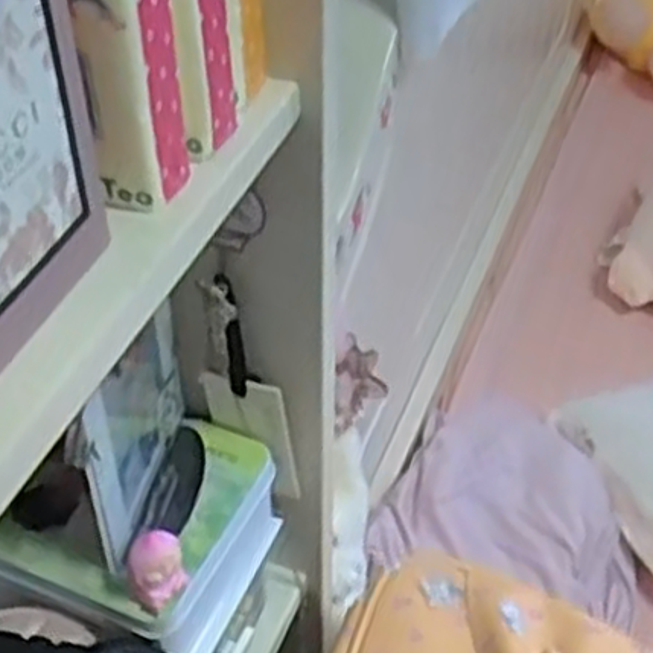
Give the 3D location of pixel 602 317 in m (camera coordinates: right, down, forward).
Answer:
(0.303, -0.010, 1.217)

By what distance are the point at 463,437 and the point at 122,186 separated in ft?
2.470

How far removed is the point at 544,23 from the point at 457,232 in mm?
355

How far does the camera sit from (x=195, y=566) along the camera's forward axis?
41.1 cm

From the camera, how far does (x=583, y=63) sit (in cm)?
146.2

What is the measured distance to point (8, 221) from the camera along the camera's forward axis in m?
0.242

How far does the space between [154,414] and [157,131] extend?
171 millimetres

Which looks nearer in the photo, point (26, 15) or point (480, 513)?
point (26, 15)

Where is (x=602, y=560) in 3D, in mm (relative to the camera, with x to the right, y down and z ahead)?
(233, 199, 935)

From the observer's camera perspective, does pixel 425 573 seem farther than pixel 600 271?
No

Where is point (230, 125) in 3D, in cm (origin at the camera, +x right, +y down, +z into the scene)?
(-2.8, -5.8, 32.5)

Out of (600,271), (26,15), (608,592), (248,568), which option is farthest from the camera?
(600,271)

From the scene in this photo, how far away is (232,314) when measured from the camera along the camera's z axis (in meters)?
0.409

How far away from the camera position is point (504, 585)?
19.90 inches

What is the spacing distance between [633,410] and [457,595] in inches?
22.95

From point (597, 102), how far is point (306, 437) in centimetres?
109.8

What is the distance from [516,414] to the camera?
104.6 centimetres

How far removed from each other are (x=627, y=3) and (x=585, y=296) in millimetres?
469

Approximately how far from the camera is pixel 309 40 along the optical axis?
0.340m

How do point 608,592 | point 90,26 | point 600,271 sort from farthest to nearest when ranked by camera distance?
point 600,271
point 608,592
point 90,26

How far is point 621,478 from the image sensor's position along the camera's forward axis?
0.987 metres

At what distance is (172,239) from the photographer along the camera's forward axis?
0.985ft

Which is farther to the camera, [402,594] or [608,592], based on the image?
[608,592]
